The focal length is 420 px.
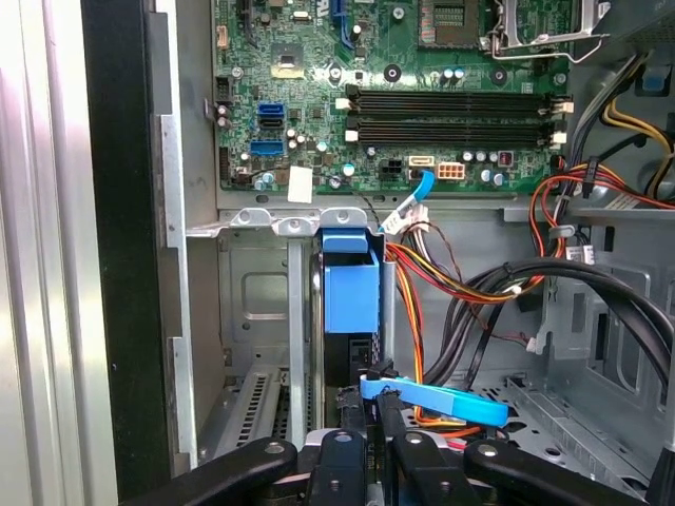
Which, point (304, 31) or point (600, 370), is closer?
point (304, 31)

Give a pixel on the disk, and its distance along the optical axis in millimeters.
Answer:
[350,300], 161 millimeters

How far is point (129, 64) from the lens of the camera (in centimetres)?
13.0

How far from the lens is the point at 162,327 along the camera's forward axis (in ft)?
0.469

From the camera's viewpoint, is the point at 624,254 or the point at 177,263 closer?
the point at 177,263

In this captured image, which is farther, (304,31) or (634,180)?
(634,180)

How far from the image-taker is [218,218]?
0.977 feet

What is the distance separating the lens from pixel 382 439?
12.8 centimetres

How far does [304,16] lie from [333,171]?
0.343 ft

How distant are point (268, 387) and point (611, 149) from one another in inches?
12.01

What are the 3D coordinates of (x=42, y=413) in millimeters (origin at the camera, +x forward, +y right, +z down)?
(320, -229, 121)

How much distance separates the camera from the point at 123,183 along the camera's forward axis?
135 millimetres

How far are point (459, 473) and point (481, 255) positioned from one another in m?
0.246

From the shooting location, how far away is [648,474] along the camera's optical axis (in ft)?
0.718

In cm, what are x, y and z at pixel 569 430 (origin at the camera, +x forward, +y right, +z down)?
(25.1, 14.1, 10.5)

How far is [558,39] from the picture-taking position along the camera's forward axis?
0.886 feet

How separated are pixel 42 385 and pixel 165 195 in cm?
27.1

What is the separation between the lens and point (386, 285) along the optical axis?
170 millimetres
